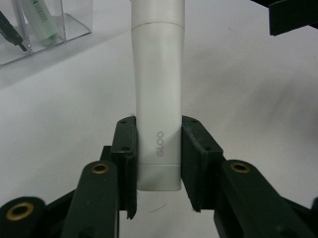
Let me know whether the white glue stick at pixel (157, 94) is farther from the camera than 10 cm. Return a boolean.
False
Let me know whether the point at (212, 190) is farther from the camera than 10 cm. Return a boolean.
False
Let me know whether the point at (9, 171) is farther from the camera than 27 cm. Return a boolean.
False
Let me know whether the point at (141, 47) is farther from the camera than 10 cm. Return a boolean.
False
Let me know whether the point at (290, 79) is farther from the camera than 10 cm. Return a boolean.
True
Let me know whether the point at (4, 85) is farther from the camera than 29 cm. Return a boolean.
False
